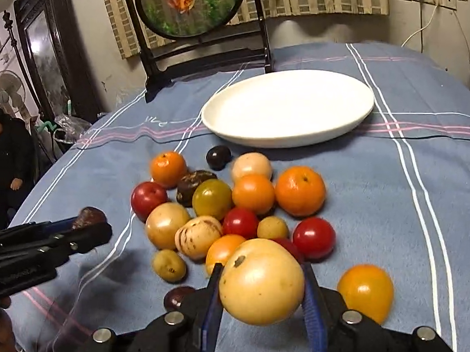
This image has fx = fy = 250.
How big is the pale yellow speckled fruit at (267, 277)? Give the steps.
Real size ≈ 3.5 cm
Edges: (234, 317), (288, 252)
Size in pixels = √((288 − 234)² + (317 − 252)²) = 85 px
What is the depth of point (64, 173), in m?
0.41
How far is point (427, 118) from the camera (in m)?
0.29
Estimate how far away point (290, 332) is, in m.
0.15
